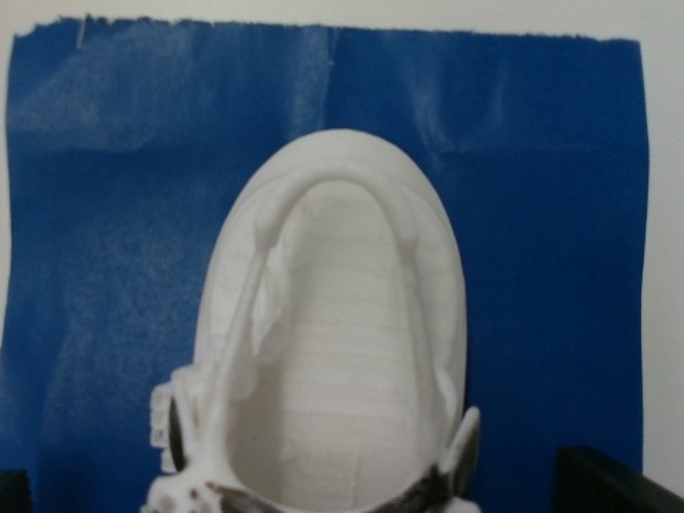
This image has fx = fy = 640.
Quick one: depth of the shoe at x=342, y=342?
10.4 centimeters
Give me the direct distance from the shoe at x=342, y=342 to the mat at x=121, y=214.
4.4 centimeters
What distance is the mat at x=121, y=214 from the camera at?
11.0 centimeters
How far into the scene is the spot at x=403, y=452, counting from the camera?
10.5 centimeters
how far the spot at x=520, y=335 from the spot at x=403, y=452
2.8 centimeters
Tell me how far into the scene the spot at x=520, y=335 sits, measured from the camera.
11.1 centimeters
